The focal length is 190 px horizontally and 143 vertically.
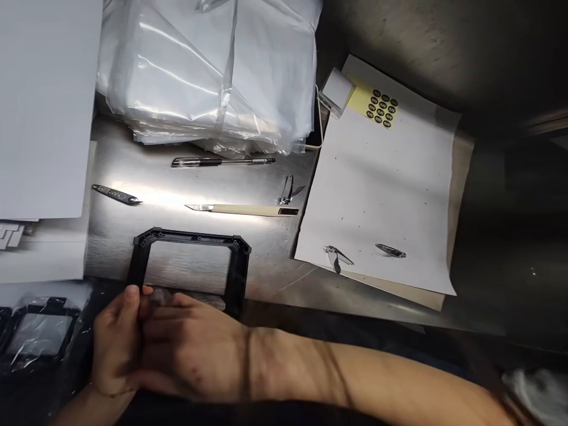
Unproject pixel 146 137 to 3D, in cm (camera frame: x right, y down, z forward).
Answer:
(-13.4, -11.0, 16.0)

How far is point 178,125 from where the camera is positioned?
6.44 inches

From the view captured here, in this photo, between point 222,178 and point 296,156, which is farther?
point 296,156

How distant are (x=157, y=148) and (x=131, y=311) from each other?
249 millimetres

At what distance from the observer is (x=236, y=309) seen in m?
0.229

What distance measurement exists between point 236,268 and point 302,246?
10.9 centimetres

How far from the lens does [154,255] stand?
179 mm

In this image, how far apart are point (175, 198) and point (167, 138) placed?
0.090 metres

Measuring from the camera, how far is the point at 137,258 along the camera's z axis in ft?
0.518

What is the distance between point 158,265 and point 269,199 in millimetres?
192

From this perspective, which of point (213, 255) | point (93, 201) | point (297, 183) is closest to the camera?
point (93, 201)

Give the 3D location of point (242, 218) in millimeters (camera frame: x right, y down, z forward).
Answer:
(-49, 9, 256)

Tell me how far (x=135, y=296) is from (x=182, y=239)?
9.1 centimetres

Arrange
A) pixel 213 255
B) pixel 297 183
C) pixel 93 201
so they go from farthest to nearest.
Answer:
pixel 297 183 > pixel 213 255 > pixel 93 201

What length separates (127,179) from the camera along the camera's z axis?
0.546 ft

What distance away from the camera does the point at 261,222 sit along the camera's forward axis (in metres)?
0.275

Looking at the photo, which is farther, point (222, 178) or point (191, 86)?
point (222, 178)

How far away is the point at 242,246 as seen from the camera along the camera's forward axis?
9.64 inches

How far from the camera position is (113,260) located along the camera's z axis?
0.149 metres

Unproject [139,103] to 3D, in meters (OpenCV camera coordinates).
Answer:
(-0.119, -0.136, 0.132)

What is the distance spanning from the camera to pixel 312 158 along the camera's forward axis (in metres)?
0.348

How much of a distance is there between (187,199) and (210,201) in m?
0.031
